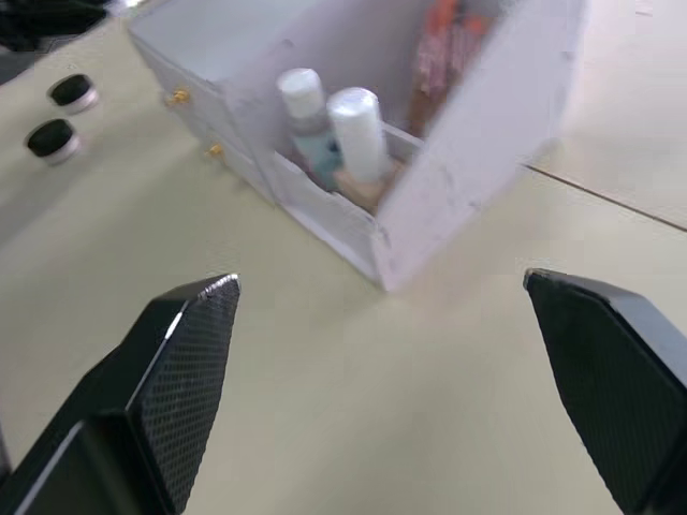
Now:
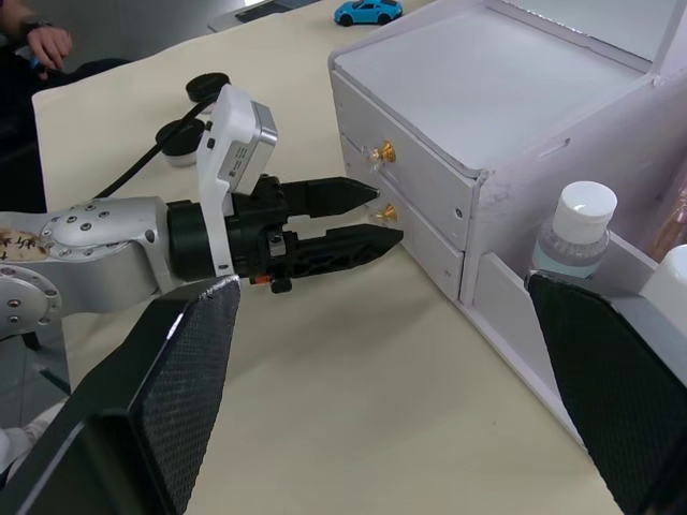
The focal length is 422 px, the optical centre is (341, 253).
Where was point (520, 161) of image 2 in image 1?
[249, 67]
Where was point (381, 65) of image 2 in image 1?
[166, 25]
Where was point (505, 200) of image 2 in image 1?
[255, 102]
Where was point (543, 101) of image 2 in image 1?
[279, 19]
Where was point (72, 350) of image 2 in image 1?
out of view
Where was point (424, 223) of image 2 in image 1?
[226, 144]
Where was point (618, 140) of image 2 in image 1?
[349, 36]
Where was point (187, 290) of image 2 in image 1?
on the gripper
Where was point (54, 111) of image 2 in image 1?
out of view
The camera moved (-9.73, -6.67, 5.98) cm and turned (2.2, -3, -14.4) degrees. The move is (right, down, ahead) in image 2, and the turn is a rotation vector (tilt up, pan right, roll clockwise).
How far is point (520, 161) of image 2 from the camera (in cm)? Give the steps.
Same point in image 1: (249, 67)
Lens distortion: small
With the camera's turn undone = (249, 67) rotated by (-2.2, 3, 14.4) degrees = (319, 73)
Parallax in x = 319 − 520 = -201 px
Pixels from centre = 319 − 341 = -22 px
Depth = (focal length × move right − pixels from centre × move ahead) / parallax = (422 × (-9.73) − (-22) × 5.98) / (-201) = (-4106.06 − (-131.56)) / (-201) = -3974.5 / (-201) = 19.8 cm
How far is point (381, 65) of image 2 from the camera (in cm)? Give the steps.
Same point in image 1: (166, 25)
Lens distortion: small
With the camera's turn undone = (166, 25) rotated by (-2.2, 3, 14.4) degrees = (252, 17)
Parallax in x = 252 − 381 = -129 px
Pixels from centre = 252 − 341 = -89 px
Depth = (focal length × move right − pixels from centre × move ahead) / parallax = (422 × (-9.73) − (-89) × 5.98) / (-129) = (-4106.06 − (-532.22)) / (-129) = -3573.84 / (-129) = 27.7 cm
